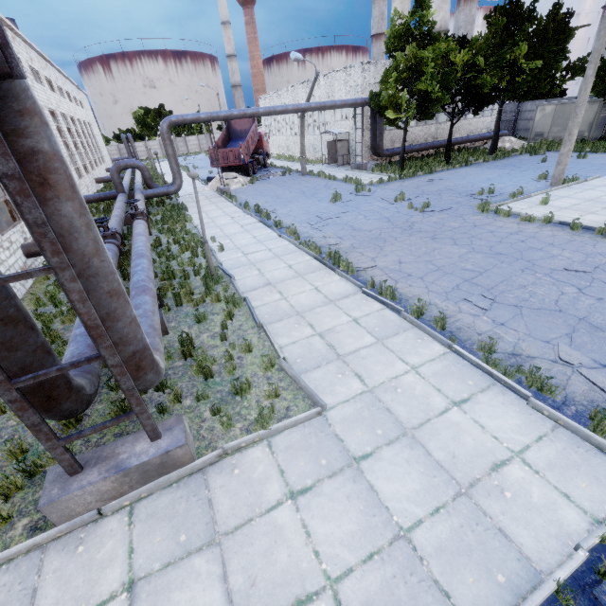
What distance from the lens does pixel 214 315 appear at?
8.20 meters

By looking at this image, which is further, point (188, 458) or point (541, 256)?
point (541, 256)

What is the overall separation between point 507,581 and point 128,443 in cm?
482

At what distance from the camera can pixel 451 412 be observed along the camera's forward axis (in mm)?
4926

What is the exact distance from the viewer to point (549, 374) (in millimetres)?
5395

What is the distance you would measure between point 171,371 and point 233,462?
2.73 metres

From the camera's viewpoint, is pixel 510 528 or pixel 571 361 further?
pixel 571 361

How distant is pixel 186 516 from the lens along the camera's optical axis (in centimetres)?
397

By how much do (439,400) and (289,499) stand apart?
291cm

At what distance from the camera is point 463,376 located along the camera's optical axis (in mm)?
5547

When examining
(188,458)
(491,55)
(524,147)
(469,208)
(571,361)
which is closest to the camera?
(188,458)

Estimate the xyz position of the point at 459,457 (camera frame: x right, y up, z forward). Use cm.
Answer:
(221, -219, 428)

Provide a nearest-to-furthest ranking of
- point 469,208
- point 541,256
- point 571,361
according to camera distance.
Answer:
point 571,361, point 541,256, point 469,208

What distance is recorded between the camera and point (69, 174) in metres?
3.07

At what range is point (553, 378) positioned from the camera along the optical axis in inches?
190

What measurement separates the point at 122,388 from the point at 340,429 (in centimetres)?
319

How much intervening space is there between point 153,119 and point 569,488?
8455 cm

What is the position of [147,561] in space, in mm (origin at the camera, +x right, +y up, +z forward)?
(-1847, -3060, 3594)

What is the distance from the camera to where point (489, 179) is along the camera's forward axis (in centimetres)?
1906

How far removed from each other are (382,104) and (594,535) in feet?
84.3

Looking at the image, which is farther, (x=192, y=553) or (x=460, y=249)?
(x=460, y=249)

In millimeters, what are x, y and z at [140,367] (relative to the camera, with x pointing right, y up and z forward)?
(-2204, -880, 4113)

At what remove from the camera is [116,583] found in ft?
11.3
